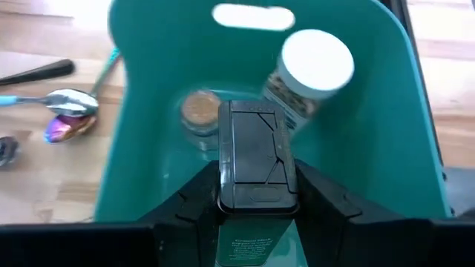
**Question:** Camera-to-white-capped jar at 310,68 range?
A. 5.8 in
B. 3.0 in
C. 11.3 in
**Answer:** A

**Question:** What is the distance between the camera and the green-labelled container at 255,167?
A. 1.9 in
B. 3.5 in
**Answer:** B

**Question:** Where along the depth axis is the smaller brown-lidded jar at 198,111, counting from the camera?
A. 13.8 in
B. 7.1 in
**Answer:** B

**Question:** Which object, point 392,205 or point 262,45, has more distance to the camera?
A. point 392,205
B. point 262,45
**Answer:** B

**Question:** Compare the depth of point 22,134 and point 152,42; which is closer to the camera?
A. point 152,42
B. point 22,134
**Answer:** A

**Question:** How far away from the viewer does point 234,149 sit?
A. 3.6 in
B. 7.9 in
**Answer:** A

**Question:** Point 157,24 and point 272,237: which is further from the camera?
A. point 157,24
B. point 272,237
**Answer:** A

**Question:** Between point 392,205 and the white-capped jar at 310,68, how far is it?
A. 3.8 in
B. 2.3 in
**Answer:** A

